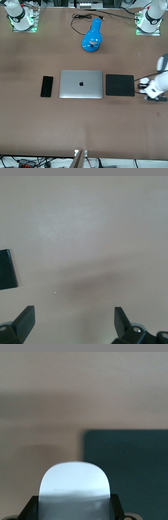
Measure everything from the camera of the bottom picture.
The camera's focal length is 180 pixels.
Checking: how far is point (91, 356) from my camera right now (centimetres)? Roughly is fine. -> 20cm.
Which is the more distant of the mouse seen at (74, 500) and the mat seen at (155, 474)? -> The mat.
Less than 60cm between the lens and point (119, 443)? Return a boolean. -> True
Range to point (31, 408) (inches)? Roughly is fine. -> 9in.
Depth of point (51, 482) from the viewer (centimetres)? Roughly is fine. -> 15cm.
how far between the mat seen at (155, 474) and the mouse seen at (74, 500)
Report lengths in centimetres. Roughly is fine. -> 15cm.
